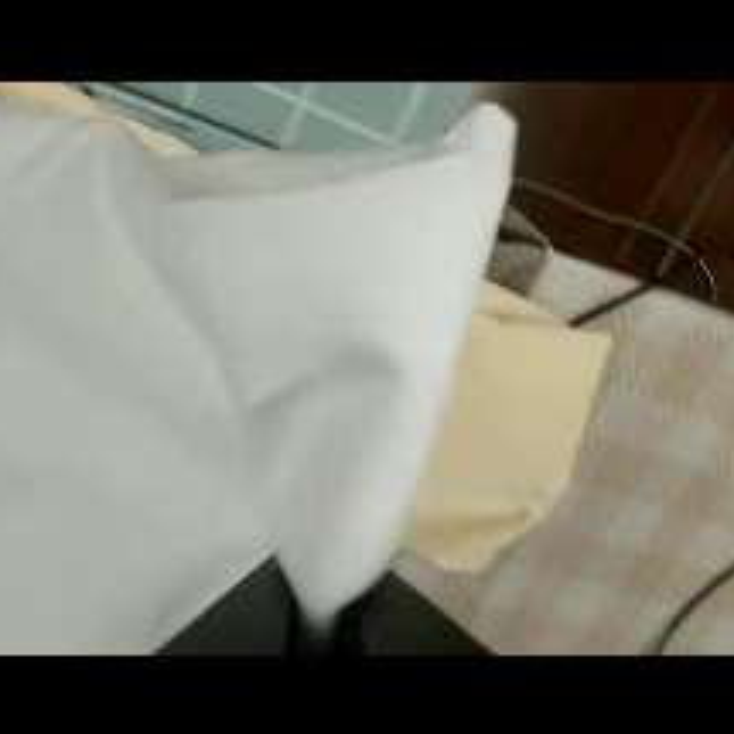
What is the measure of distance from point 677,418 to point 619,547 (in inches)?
4.05

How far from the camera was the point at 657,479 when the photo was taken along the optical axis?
1.850ft

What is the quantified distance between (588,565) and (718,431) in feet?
0.42

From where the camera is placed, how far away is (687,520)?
584 millimetres

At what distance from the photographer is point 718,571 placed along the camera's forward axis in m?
0.61

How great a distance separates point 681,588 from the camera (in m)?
0.61

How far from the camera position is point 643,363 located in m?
0.53

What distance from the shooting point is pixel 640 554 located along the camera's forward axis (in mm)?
583

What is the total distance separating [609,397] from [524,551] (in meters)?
0.12

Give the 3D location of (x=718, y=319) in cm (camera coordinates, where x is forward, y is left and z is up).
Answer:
(53.7, -23.0, 3.1)

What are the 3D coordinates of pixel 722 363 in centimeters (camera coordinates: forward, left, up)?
(54.6, -23.7, 0.2)

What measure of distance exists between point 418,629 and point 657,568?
50.8cm

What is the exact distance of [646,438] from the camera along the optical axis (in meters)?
0.55

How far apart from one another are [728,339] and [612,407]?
8.9cm

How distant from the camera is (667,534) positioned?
22.96 inches

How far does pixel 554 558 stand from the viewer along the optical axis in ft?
1.84

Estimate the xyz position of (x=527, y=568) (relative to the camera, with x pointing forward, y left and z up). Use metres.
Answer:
(0.557, -0.113, -0.143)

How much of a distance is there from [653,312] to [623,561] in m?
0.19
